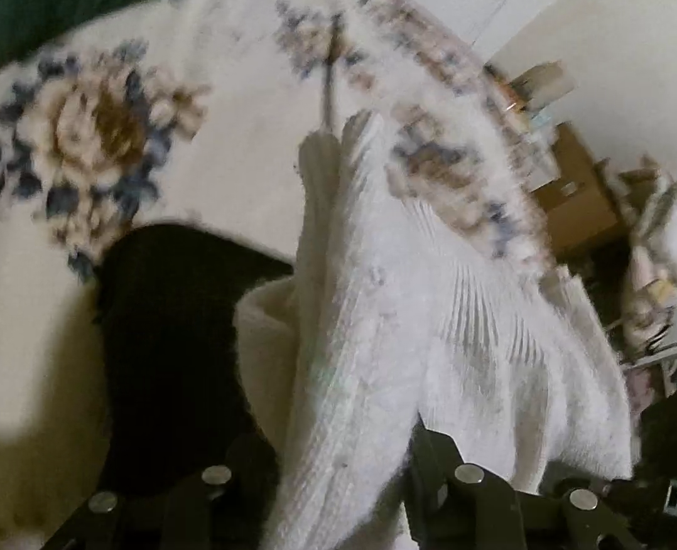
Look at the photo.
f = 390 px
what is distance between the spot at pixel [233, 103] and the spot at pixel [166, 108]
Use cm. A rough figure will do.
7
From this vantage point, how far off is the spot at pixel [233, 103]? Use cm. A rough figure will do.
30
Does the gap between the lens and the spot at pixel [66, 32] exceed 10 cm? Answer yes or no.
Yes
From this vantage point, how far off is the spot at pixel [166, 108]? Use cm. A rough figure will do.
26
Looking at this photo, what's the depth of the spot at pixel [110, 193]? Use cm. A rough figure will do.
21
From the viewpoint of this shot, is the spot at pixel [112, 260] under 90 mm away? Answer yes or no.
No
